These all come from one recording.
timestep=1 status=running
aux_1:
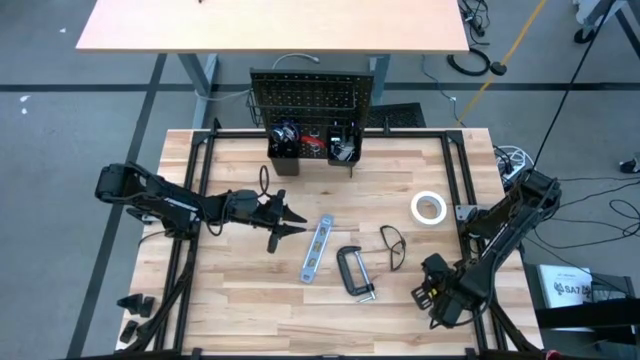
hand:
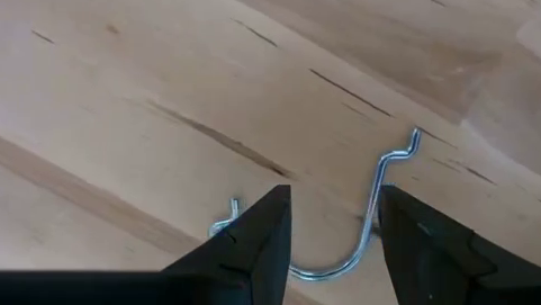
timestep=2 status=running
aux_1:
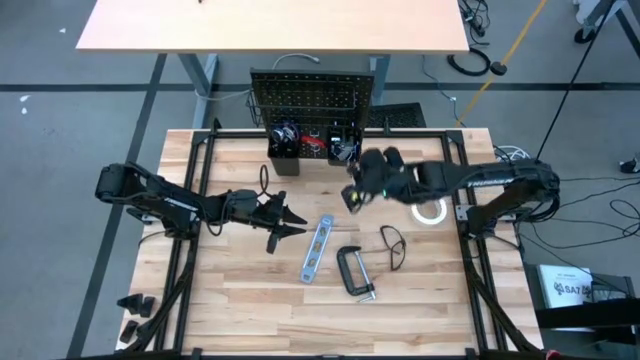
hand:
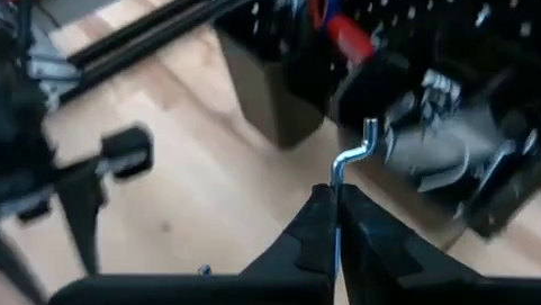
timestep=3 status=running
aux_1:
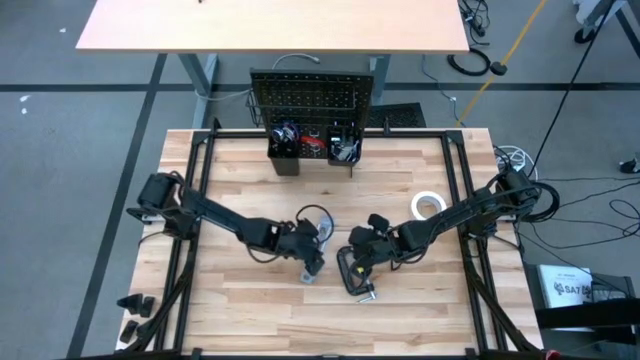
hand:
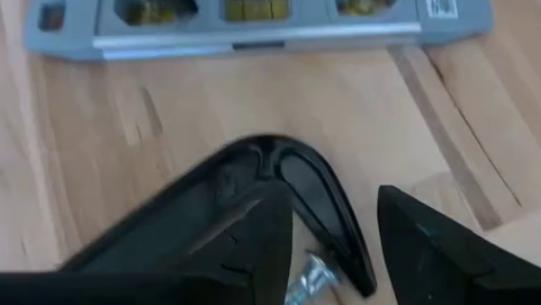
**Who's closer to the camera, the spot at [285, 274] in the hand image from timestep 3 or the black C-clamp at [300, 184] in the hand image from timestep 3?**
the spot at [285, 274] in the hand image from timestep 3

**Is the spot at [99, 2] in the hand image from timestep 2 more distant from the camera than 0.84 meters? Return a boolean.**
true

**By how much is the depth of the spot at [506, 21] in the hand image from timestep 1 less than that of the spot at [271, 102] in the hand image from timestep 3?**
0.057 meters

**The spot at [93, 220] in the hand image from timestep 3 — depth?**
about 0.169 meters

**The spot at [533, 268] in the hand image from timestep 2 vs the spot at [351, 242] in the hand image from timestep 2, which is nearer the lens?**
the spot at [351, 242] in the hand image from timestep 2

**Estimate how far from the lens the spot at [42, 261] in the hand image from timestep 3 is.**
about 0.166 meters

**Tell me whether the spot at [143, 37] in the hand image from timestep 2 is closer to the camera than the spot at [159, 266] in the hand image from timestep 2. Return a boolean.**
false

